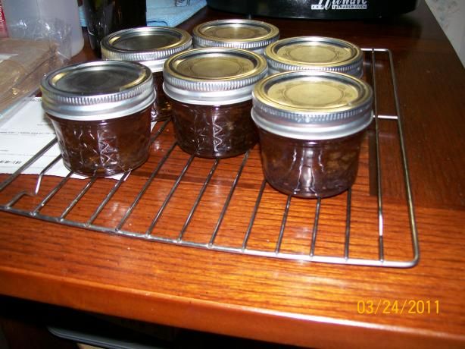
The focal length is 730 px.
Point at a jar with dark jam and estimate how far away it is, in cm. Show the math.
Location: (310, 130)
Edge pixels: (307, 196), (313, 72)
Apparent size = √((313 − 307)² + (196 − 72)²) = 124 px
Actual size ≈ 7.5 cm
Distance = focal length × actual size / apparent size = 730 × 7.5 / 124 = 44.2 cm
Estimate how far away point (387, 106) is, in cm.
56.5
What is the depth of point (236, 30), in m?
0.585
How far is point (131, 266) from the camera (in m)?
0.404
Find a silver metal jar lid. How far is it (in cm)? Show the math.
Location: (312, 104)
Edge pixels: (253, 104), (371, 105)
Apparent size = √((371 − 253)² + (105 − 104)²) = 118 px
Actual size ≈ 7.1 cm
Distance = focal length × actual size / apparent size = 730 × 7.1 / 118 = 43.9 cm
